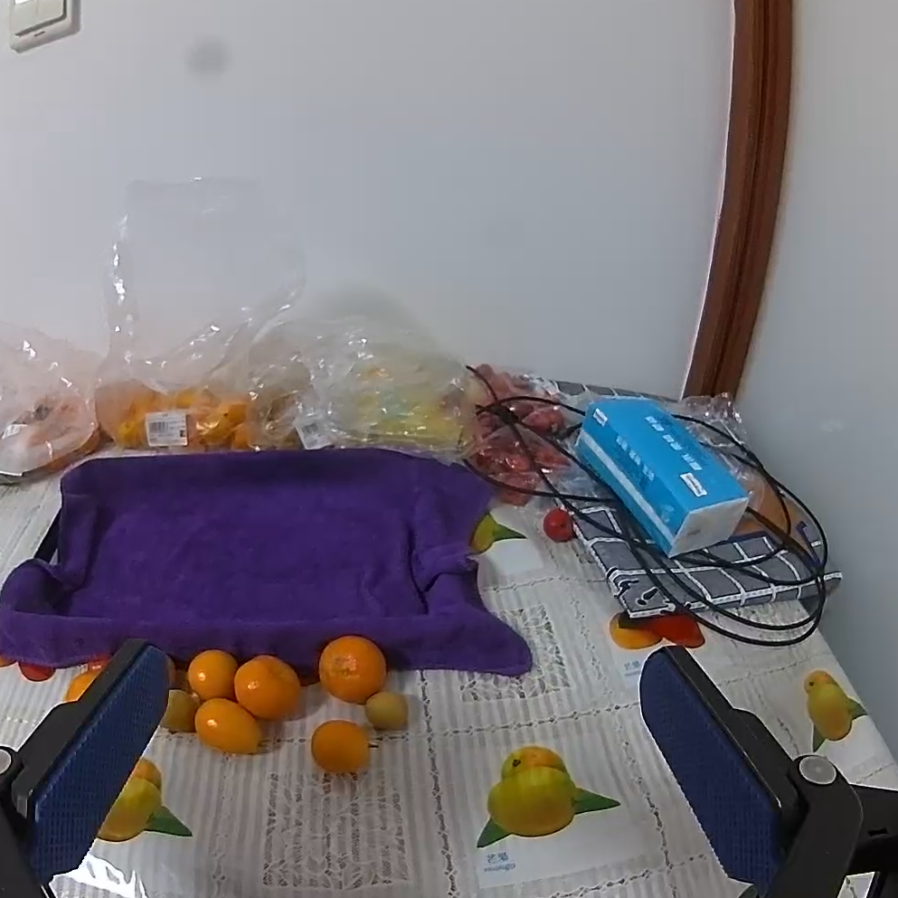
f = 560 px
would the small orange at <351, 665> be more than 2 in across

No

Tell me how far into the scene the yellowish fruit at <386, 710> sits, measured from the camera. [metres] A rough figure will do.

0.31 m

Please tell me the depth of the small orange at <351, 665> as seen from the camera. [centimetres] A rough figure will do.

32 cm

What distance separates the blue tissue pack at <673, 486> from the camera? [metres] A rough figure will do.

0.41 m

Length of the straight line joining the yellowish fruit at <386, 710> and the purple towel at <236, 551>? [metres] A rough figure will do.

0.20 m

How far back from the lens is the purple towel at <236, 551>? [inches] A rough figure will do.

17 in

